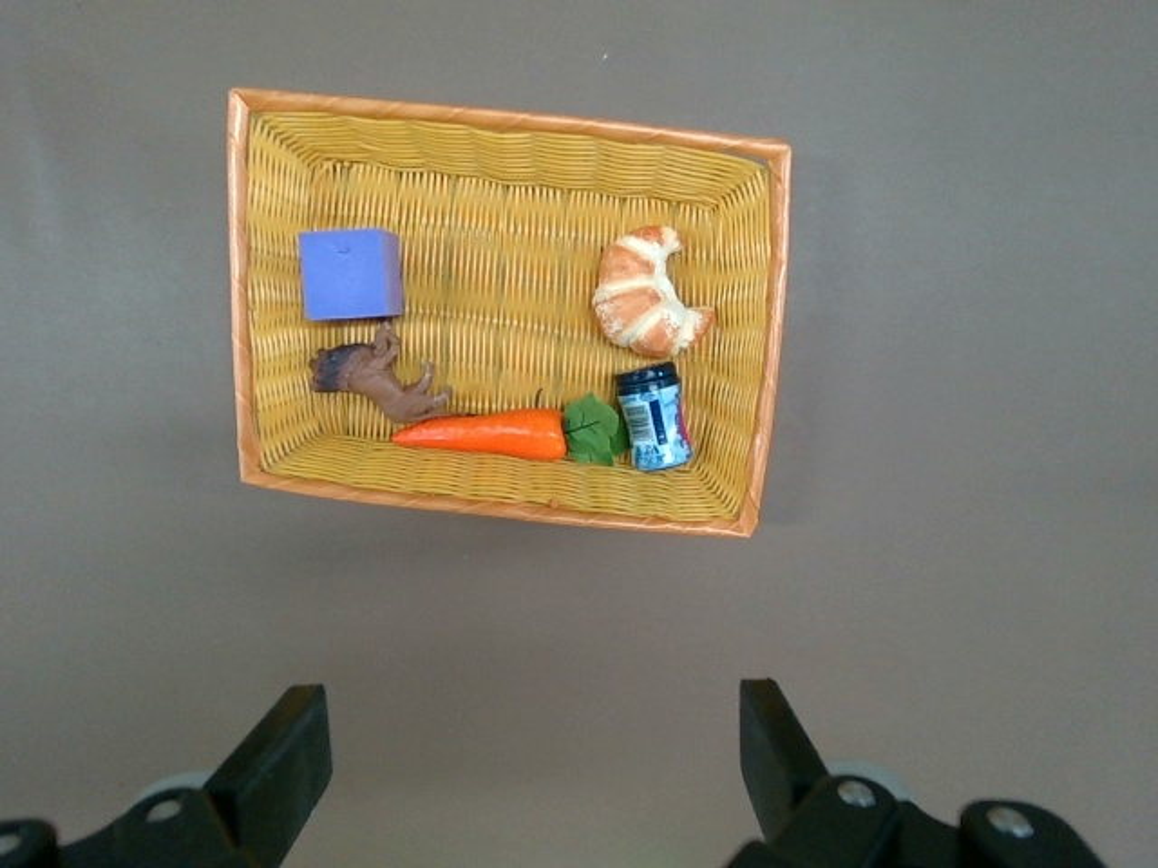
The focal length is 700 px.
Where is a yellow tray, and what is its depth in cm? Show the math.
Position in the image: (769, 346)
Opposite edges: (231, 290), (780, 340)
Span in pixels = sqrt((780 - 231)**2 + (340 - 290)**2) = 551 px
Actual span ~ 39.9 cm
Depth = focal length * actual span / span in pixels = 700 * 39.9 / 551 = 50.7 cm
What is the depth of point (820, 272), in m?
0.56
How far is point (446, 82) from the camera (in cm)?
54.1
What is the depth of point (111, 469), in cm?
59.3
